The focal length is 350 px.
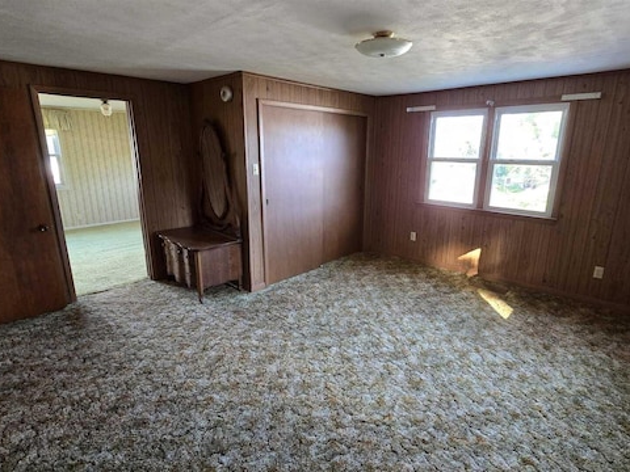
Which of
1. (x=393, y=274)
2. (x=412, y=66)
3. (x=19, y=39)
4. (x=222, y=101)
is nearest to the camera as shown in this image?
(x=19, y=39)

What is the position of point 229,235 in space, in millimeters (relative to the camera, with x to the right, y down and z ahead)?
(-971, -8, 3957)

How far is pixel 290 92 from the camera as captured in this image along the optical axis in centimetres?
382

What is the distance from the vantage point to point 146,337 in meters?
2.93

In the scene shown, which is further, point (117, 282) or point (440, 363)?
point (117, 282)

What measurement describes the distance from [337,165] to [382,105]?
3.66 feet

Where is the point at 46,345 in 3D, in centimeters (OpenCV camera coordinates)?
(-215, 88, 282)

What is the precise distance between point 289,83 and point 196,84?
3.58 feet

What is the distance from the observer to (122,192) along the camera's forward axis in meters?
7.38

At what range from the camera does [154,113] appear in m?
3.86

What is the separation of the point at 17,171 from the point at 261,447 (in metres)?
3.14

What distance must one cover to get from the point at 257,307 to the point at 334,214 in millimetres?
1842

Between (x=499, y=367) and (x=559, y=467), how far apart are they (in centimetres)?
82

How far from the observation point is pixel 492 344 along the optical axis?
2821 millimetres

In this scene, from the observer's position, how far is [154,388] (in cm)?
230

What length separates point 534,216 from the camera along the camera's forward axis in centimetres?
379

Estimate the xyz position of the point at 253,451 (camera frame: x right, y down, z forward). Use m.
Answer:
(-0.32, 1.13, 1.83)

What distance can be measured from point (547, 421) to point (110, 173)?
7.92 m

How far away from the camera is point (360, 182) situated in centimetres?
510

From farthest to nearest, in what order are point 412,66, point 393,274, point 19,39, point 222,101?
1. point 393,274
2. point 222,101
3. point 412,66
4. point 19,39

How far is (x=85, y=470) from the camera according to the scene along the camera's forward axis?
68.0 inches

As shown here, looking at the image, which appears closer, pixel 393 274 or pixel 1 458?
pixel 1 458

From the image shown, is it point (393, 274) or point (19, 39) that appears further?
point (393, 274)
